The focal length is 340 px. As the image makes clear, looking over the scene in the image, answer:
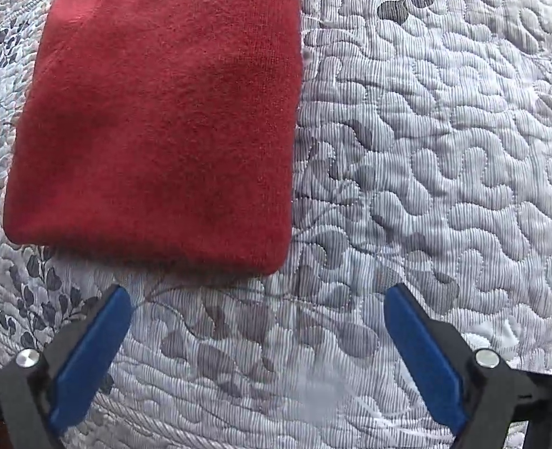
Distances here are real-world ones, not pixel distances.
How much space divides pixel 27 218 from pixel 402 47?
1.030 ft

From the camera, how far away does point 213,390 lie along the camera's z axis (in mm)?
222

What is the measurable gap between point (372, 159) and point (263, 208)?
83mm

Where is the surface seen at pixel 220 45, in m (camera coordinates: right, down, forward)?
(-0.034, -0.111, 0.189)

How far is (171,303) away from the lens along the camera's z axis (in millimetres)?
237

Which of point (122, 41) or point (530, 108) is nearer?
point (530, 108)

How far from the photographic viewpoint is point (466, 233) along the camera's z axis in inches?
7.73

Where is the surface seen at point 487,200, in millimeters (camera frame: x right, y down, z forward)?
(140, -13, 193)

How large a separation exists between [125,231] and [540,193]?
0.906 ft

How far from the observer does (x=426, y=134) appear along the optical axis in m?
0.21

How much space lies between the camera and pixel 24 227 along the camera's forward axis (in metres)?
0.22

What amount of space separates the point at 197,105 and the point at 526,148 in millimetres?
220

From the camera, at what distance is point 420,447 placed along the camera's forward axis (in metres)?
0.18

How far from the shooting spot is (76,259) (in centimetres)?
26.4

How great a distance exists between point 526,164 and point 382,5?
15.9cm

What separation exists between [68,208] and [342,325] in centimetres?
20.0

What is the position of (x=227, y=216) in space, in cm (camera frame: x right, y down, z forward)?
(-2.7, -0.4, 18.6)

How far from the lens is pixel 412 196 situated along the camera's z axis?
0.21m

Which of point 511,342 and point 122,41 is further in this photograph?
point 122,41

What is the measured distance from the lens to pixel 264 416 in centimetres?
21.1
